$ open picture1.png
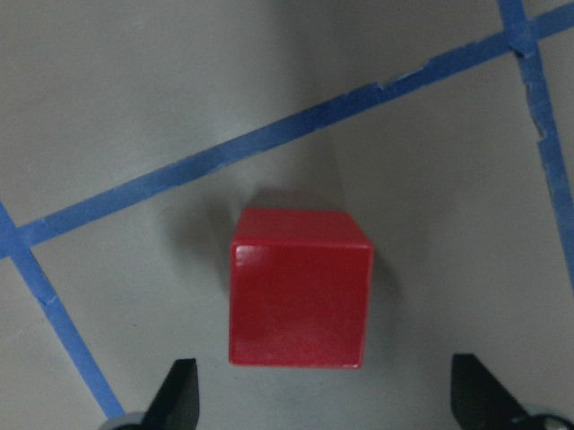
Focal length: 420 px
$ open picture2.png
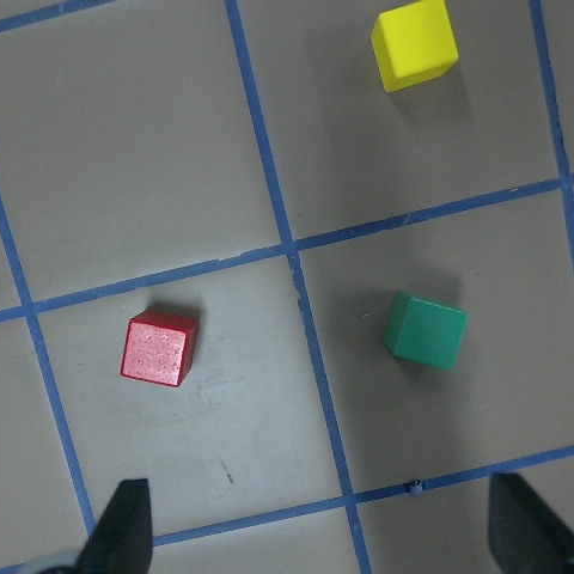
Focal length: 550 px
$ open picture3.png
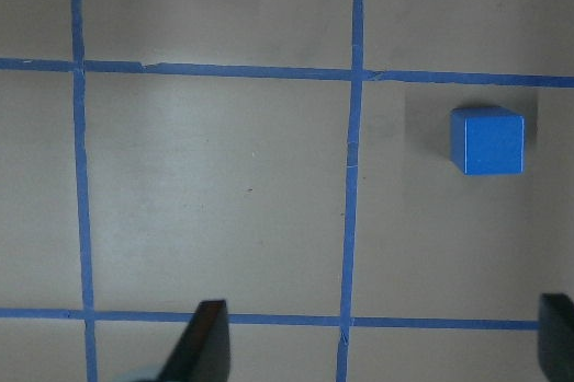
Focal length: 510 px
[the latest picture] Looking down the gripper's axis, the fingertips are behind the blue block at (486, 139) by 10.1 inches.
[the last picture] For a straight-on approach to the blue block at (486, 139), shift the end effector 4.1 inches right and 0.7 inches up.
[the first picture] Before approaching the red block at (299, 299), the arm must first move 0.3 inches left and 1.2 inches up.
